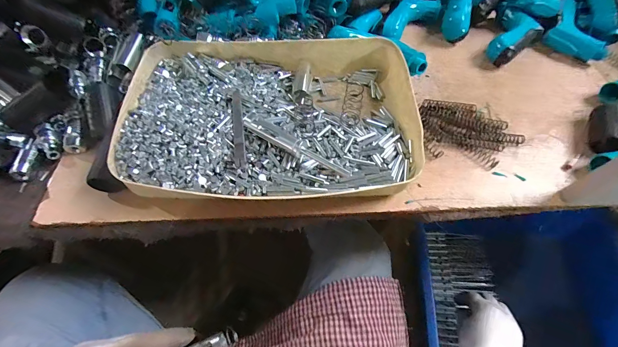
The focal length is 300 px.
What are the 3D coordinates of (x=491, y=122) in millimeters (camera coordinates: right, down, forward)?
(241, -67, 392)

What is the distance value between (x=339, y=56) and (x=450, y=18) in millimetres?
202

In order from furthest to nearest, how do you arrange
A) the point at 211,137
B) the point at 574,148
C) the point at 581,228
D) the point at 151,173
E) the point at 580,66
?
the point at 581,228 → the point at 580,66 → the point at 574,148 → the point at 211,137 → the point at 151,173

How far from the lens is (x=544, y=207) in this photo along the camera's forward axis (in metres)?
0.346

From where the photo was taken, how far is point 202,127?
339 mm

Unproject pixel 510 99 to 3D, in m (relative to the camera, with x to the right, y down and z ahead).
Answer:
(0.288, -0.106, 0.426)

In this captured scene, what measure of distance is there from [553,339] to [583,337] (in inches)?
2.08

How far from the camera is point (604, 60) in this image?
1.520 feet

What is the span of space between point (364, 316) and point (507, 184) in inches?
9.79

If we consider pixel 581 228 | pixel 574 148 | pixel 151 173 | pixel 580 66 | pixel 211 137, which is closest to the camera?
pixel 151 173

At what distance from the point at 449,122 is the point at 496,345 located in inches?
12.05

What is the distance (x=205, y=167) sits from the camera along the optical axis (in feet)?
0.996

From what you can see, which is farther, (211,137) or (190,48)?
(190,48)

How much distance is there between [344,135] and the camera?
356mm

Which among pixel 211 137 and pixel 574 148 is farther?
pixel 574 148

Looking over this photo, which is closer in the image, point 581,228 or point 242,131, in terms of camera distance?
point 242,131

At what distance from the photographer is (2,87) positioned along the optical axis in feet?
1.231

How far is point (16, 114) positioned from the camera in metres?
0.339

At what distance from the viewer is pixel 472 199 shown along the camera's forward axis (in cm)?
34.5

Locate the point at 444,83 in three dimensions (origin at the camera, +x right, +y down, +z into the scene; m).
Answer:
(0.201, -0.133, 0.442)

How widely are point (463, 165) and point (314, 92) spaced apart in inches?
8.54

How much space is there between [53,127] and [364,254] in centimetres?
45.5

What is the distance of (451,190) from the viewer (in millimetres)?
350
